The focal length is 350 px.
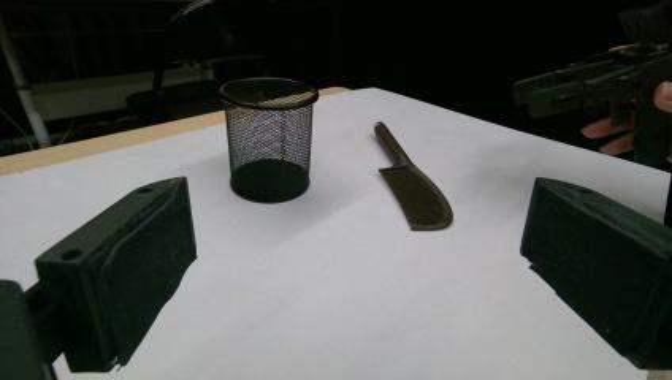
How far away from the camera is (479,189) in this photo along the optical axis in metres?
0.39

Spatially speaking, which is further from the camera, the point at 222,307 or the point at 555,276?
the point at 222,307

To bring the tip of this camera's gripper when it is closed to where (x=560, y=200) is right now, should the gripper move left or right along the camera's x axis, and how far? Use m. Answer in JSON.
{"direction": "right", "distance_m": 0.045}

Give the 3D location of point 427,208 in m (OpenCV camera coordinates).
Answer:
(0.091, 0.018, 0.342)

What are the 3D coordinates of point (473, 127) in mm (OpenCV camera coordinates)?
(228, -104, 569)

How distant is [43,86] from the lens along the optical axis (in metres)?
1.32

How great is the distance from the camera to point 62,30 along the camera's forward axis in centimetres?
145.1

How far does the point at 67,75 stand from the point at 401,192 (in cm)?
181.2

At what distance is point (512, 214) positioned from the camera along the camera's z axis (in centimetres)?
35.2

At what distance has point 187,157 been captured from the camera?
401 millimetres

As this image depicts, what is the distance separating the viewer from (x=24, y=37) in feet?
4.61

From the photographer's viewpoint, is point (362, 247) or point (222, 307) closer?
point (222, 307)

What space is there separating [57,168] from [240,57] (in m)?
0.88

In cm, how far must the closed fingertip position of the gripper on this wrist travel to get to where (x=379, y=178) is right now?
28.9

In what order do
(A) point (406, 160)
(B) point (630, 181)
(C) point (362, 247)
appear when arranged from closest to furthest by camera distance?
(C) point (362, 247) → (A) point (406, 160) → (B) point (630, 181)

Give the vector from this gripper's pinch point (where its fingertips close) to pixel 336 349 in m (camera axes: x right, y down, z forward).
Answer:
(-0.009, 0.095, 0.098)

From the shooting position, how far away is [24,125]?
4.717 feet

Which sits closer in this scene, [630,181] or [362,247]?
[362,247]

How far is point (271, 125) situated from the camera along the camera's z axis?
0.29 metres

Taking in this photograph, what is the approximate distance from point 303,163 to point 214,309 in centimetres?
15.9

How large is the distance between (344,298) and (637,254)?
0.641 ft

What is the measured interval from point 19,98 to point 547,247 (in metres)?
1.90

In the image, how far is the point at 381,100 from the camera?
0.66 meters

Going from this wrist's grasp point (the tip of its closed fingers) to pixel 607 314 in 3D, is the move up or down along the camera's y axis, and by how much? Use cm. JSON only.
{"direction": "down", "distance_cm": 2.5}

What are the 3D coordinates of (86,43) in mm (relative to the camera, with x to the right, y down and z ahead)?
(-1105, -651, 1509)

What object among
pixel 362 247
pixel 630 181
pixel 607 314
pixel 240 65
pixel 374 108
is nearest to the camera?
pixel 607 314

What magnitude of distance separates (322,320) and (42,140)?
1.64m
